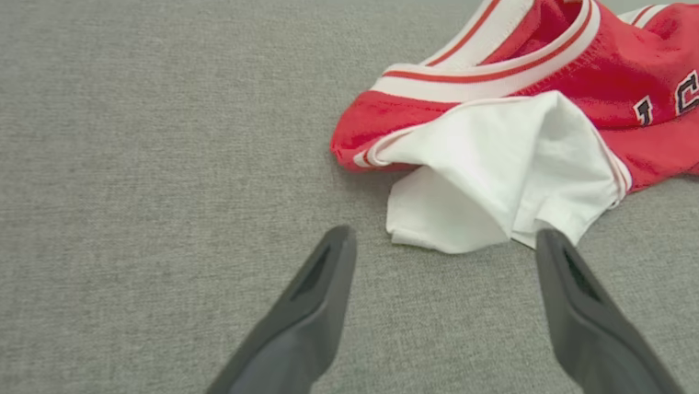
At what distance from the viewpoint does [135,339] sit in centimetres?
15.5

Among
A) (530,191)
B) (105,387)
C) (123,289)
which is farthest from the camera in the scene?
(530,191)

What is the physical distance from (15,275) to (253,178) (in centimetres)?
8.7

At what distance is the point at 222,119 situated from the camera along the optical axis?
22.7 centimetres

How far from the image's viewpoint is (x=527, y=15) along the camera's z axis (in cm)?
22.0

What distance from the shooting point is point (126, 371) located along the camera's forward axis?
14.8cm

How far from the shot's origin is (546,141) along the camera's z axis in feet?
0.630

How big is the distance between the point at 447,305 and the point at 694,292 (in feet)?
0.419

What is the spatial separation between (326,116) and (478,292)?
11.9cm

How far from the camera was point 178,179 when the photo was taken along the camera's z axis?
19.9 cm

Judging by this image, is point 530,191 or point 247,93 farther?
point 247,93

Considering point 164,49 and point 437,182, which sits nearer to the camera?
point 437,182

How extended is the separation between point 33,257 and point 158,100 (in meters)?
0.092

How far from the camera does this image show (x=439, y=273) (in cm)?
17.9

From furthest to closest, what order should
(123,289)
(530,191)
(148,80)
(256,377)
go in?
(148,80) → (530,191) → (123,289) → (256,377)

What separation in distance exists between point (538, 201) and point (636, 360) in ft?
0.455

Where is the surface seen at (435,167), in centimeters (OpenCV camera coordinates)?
(3.2, -1.1, 16.3)

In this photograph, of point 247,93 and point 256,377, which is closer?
point 256,377

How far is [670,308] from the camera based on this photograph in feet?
0.590

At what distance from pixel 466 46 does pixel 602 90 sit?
0.082 m

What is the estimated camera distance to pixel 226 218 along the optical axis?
188 millimetres

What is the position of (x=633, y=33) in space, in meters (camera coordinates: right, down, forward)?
(0.165, -0.097, 0.240)

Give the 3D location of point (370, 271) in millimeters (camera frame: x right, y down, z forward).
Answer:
(8, 29, 177)
